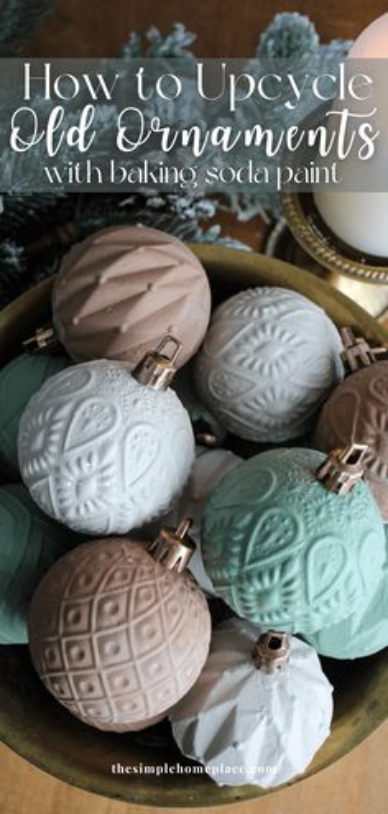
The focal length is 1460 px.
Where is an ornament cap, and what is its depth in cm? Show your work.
Location: (158, 365)
Edge pixels: (145, 383), (176, 339)
Apparent size = √((176 − 145)² + (383 − 339)²) = 54 px
True size ≈ 1.9 cm
Depth = focal length × true size ÷ apparent size = 1460 × 1.9 ÷ 54 = 51.4 cm
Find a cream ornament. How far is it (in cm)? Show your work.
Location: (107, 444)
Edge pixels: (48, 513), (180, 346)
Apparent size = √((180 − 48)² + (513 − 346)²) = 213 px
True size ≈ 7.3 cm
Depth = focal length × true size ÷ apparent size = 1460 × 7.3 ÷ 213 = 50.0 cm
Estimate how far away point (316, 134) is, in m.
0.656
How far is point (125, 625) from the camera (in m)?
0.481
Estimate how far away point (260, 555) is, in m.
0.484
